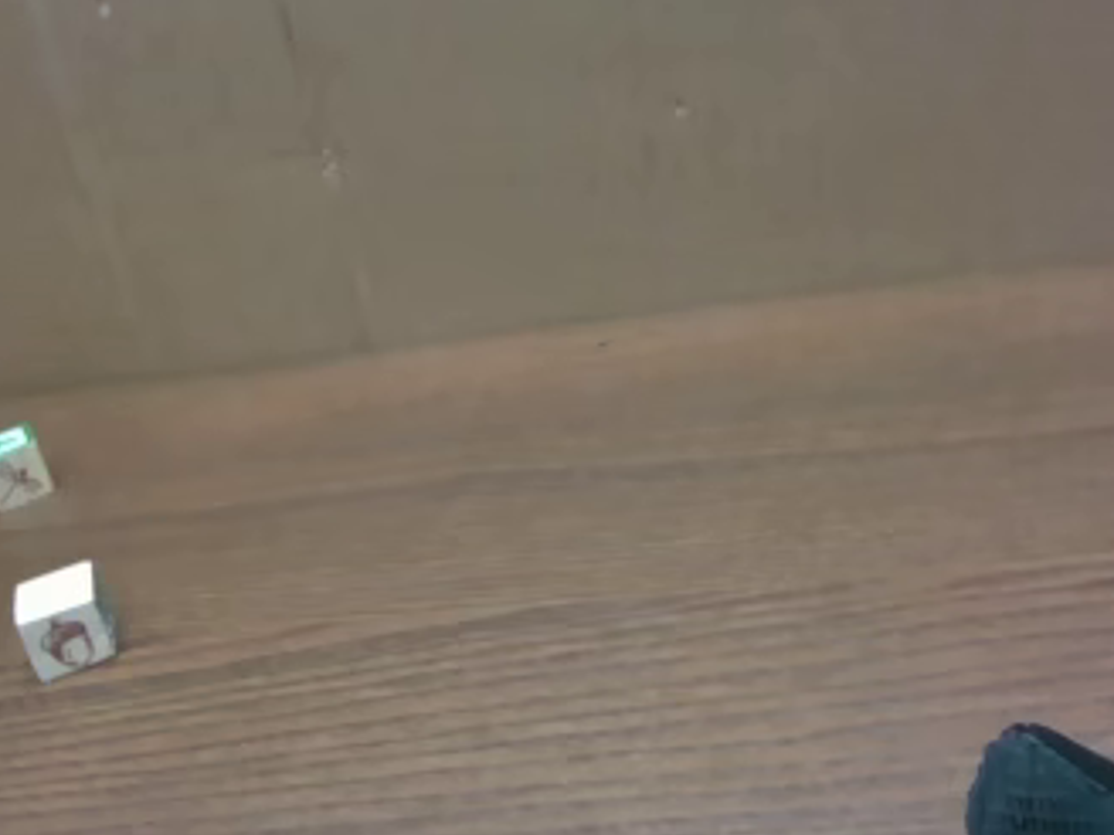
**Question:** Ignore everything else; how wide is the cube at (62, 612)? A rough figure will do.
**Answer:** About 35 millimetres.

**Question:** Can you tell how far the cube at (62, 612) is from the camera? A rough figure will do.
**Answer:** About 417 millimetres.

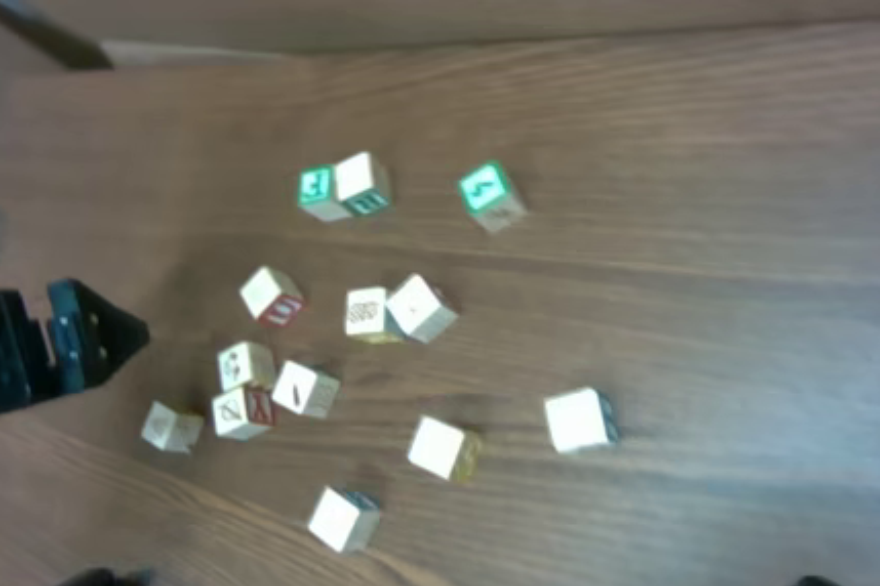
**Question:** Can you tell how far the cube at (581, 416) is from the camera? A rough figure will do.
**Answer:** About 370 millimetres.

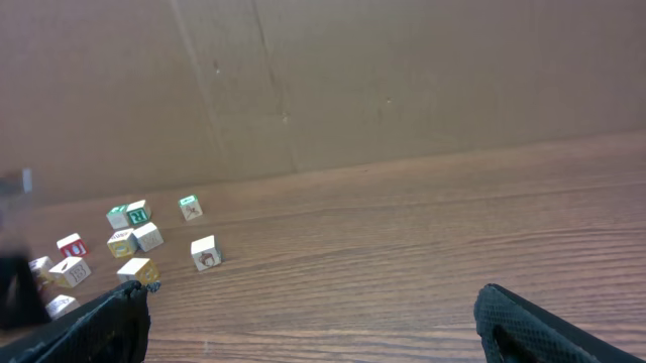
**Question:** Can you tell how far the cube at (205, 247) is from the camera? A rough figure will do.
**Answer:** About 420 millimetres.

